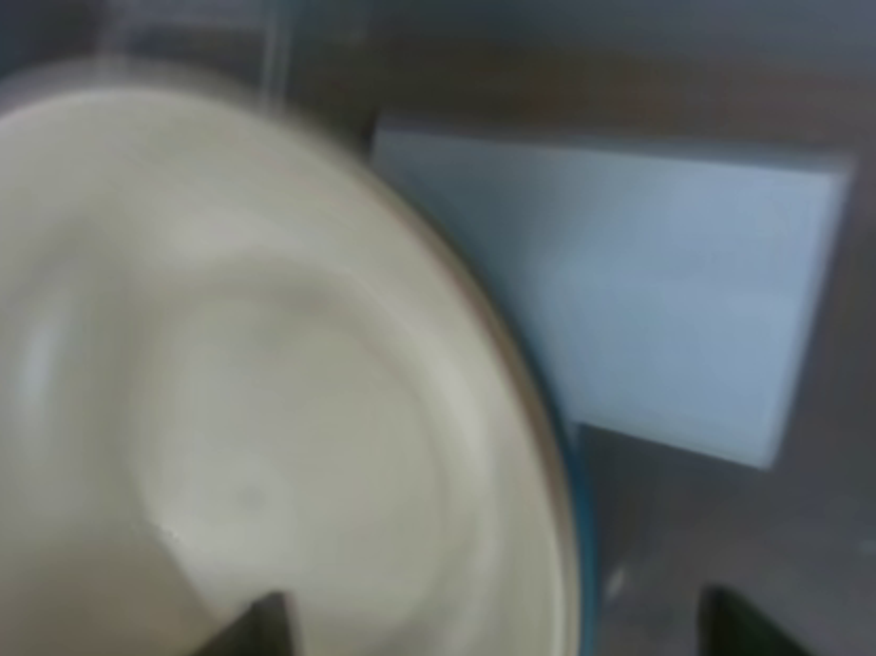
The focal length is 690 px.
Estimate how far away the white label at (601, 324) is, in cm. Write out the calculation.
True span ≈ 7.2 cm
Edge pixels: (594, 424), (614, 148)
Span in the image = √((614 - 594)² + (424 - 148)²) = 277 px
Distance = focal length × true span / span in the image = 690 × 7.2 / 277 = 17.9 cm
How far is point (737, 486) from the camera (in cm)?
17.4
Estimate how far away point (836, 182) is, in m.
0.16
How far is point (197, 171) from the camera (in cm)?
17.0
